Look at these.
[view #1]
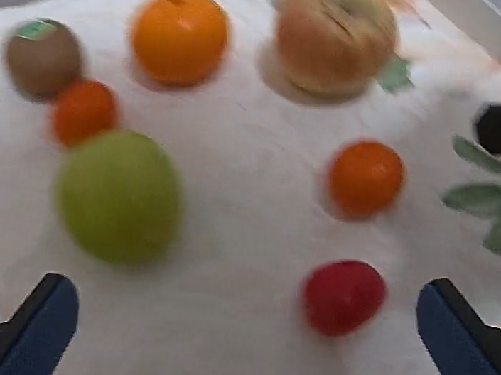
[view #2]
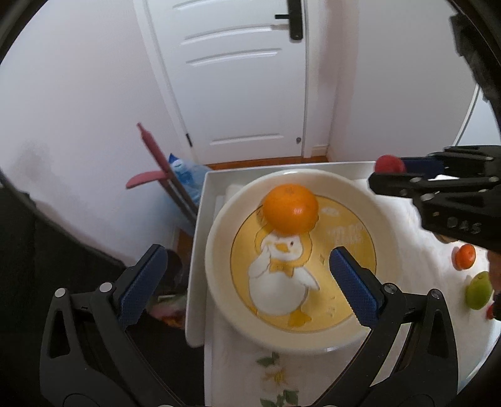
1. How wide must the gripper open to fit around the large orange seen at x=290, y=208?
58 mm
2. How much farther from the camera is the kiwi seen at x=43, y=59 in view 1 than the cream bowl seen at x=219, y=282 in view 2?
69 mm
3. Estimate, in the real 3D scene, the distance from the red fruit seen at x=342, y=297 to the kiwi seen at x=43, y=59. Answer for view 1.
201 mm
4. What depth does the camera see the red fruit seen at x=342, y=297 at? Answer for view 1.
154 mm
